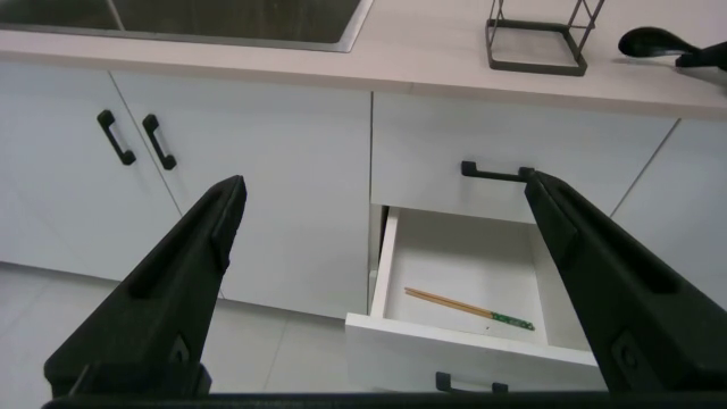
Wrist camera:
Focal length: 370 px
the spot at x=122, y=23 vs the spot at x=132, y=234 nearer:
The spot at x=122, y=23.
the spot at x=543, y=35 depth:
22 inches.
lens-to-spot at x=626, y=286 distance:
3 inches.
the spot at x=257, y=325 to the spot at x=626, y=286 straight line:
42 inches.
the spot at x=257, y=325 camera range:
41 inches.
